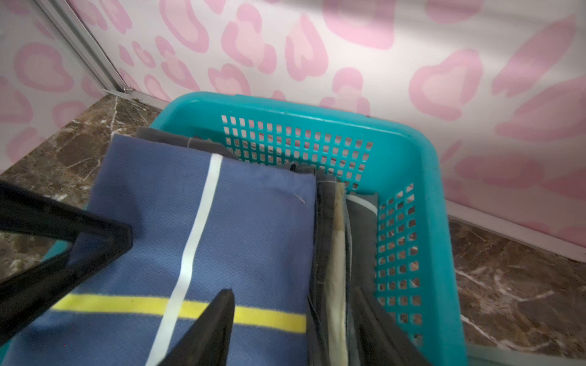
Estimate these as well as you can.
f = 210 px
The range offset of the basket near <421, 152> beyond the pillowcase near <254, 238> is 1.0 in.
Looking through the camera, the surface at <263, 68> is about 10.4 in away.
Seen from the camera, the surface at <67, 50> lies at a depth of 14.1 in.
Relative to the camera, the surface at <455, 226> sits at a depth of 10.0 in.
In this image, the depth of the surface at <335, 276> is roughly 7.2 in.
By my estimate, the surface at <219, 345> is 3.1 in from the camera.
The depth of the surface at <374, 286> is 7.3 in.
The surface at <334, 180> has a depth from the camera of 9.1 in.
